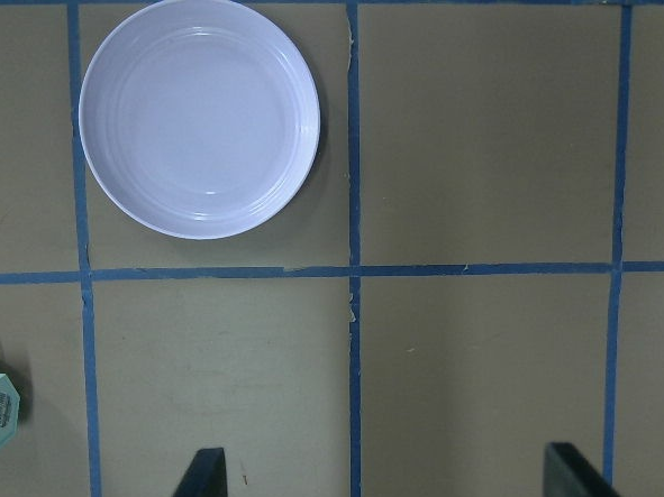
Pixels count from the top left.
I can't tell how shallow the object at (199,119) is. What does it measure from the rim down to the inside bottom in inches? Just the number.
0.6
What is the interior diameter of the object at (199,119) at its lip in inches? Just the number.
7.3
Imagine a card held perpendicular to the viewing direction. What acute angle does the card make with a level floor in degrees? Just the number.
3
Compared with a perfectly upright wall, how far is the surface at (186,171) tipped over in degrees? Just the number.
87
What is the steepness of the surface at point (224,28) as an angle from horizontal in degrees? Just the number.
21
